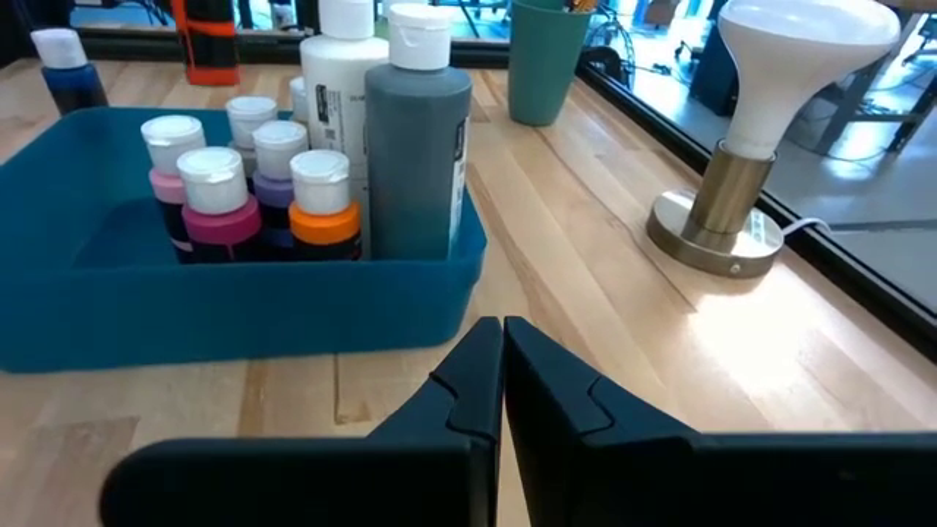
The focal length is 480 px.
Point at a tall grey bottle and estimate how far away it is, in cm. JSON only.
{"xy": [417, 92], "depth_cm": 20.3}
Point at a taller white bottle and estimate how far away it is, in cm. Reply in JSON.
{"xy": [343, 51], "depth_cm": 23.3}
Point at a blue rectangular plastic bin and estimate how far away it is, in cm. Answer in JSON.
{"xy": [106, 308], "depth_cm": 20.8}
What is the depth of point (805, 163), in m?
2.948
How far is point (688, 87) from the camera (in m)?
3.730
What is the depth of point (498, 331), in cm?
9.6
